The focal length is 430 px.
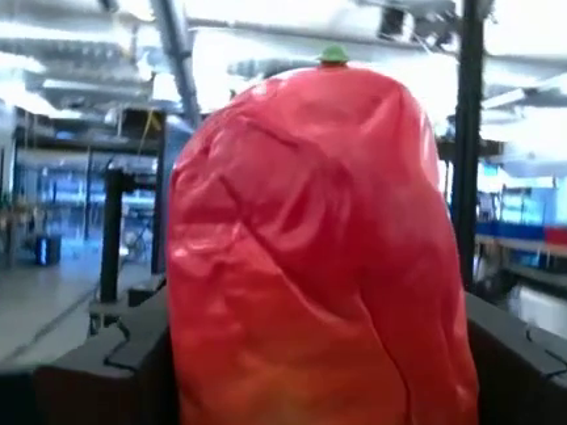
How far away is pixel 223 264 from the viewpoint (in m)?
0.08

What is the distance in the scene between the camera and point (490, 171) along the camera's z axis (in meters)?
4.66

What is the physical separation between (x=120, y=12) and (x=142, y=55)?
1.727ft

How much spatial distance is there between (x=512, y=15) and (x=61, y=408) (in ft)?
13.20

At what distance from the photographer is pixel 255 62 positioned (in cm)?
418.7

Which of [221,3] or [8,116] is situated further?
[8,116]

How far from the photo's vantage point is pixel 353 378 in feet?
0.24

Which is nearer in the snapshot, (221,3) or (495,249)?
(221,3)

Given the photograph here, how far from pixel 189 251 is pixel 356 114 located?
0.133ft

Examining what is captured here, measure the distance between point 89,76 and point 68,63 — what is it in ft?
0.86

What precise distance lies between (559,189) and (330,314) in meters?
4.95

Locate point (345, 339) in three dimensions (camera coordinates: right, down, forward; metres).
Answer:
(0.011, 0.022, 0.075)

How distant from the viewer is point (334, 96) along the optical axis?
8.2cm

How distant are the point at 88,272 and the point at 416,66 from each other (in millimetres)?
4247

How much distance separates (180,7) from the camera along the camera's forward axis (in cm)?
230.7

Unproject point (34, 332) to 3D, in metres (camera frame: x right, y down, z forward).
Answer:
(-1.946, 0.939, 3.240)

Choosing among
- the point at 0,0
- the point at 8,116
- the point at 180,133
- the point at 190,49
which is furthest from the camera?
the point at 8,116

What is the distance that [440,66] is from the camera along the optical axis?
4.03 m

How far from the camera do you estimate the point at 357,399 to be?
7.5 cm

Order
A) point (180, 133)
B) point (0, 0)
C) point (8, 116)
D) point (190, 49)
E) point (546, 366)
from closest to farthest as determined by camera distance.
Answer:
point (546, 366) → point (180, 133) → point (190, 49) → point (0, 0) → point (8, 116)

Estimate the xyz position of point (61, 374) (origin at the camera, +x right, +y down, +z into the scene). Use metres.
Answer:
(-0.033, 0.024, 0.061)

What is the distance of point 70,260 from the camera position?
4991mm
